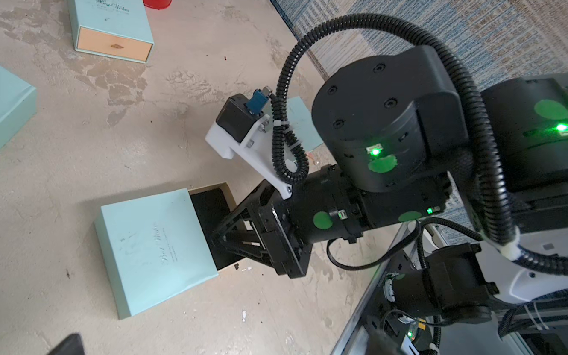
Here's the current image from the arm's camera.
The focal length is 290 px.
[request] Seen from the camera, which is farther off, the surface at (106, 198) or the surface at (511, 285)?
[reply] surface at (511, 285)
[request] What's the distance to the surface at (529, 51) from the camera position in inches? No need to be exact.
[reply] 23
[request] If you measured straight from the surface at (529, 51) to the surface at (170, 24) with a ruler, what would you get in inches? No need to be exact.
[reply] 24
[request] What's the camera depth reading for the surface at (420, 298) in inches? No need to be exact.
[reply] 18
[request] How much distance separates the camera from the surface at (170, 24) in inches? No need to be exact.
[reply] 17
